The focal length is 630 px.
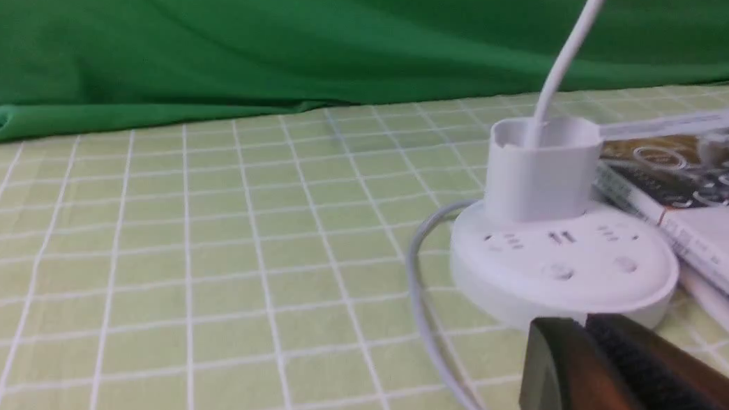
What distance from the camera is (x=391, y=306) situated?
1.258ft

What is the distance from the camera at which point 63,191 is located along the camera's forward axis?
496mm

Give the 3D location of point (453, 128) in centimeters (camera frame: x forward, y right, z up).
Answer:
(60.9, 8.5, 7.3)

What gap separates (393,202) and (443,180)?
5.4cm

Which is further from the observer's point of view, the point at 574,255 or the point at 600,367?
the point at 574,255

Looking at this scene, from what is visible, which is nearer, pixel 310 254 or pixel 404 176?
pixel 310 254

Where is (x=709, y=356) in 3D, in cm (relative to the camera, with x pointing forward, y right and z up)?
(35.2, 18.7, -8.3)

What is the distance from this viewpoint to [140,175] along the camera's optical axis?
0.52 meters

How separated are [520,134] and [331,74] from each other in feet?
0.90

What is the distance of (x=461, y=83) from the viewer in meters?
0.67

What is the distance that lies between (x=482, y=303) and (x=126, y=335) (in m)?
0.21

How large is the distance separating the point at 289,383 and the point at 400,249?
14.0 centimetres

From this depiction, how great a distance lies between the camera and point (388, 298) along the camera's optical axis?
0.39 meters

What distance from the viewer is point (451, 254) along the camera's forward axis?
1.337 ft

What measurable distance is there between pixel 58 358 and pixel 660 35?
2.134 ft

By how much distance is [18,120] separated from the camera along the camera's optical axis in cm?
56.5

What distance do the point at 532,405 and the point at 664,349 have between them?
1.03 inches

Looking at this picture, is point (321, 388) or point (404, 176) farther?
point (404, 176)

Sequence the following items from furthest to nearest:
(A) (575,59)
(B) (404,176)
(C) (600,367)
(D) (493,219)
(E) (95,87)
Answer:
(A) (575,59) > (E) (95,87) > (B) (404,176) > (D) (493,219) > (C) (600,367)

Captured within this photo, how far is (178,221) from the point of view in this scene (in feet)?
1.51

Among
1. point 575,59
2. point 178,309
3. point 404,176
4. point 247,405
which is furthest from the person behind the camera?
point 575,59

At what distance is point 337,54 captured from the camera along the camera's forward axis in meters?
0.62

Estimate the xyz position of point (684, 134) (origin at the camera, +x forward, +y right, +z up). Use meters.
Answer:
(0.519, 0.256, 0.056)
